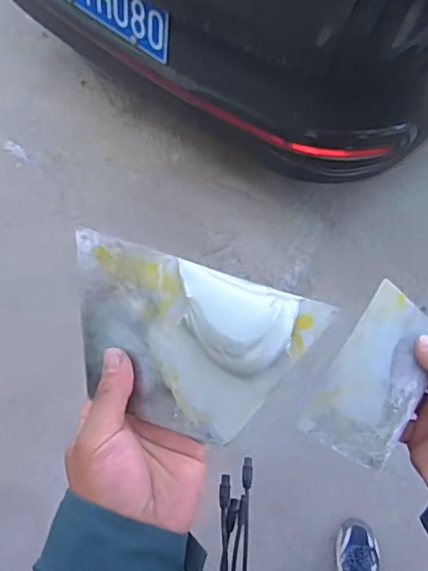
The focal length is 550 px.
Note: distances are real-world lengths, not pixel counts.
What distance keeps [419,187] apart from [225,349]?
1623 mm

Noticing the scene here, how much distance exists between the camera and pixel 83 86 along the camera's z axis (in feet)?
6.959

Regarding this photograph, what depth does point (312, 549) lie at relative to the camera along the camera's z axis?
1.318 metres

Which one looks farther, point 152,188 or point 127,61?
point 152,188

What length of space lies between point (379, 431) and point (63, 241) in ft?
4.853

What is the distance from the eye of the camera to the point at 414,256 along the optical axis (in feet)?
5.656

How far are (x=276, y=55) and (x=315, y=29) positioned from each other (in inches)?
3.95

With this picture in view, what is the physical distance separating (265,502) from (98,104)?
1.482 m

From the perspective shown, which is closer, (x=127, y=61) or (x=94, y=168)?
(x=127, y=61)

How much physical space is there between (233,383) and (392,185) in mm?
1599

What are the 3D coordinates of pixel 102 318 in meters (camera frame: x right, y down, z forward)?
(-0.074, 0.024, 0.375)

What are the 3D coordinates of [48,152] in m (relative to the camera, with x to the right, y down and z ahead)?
(-0.562, -0.439, 2.013)

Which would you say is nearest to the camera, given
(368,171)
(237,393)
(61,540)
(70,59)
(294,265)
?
(61,540)

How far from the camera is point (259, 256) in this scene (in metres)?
1.788

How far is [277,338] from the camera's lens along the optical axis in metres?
0.341

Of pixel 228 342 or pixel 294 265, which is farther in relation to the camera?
pixel 294 265

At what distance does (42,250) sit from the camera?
172.6 centimetres

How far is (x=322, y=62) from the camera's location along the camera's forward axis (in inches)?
53.13

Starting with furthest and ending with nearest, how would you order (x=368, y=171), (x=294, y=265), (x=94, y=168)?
1. (x=94, y=168)
2. (x=294, y=265)
3. (x=368, y=171)

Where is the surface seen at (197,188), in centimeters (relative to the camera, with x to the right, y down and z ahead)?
(-5.1, -30.6, 189.1)

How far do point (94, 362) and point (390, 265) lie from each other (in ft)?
4.911

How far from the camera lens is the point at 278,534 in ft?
4.492

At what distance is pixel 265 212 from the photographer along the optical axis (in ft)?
6.046
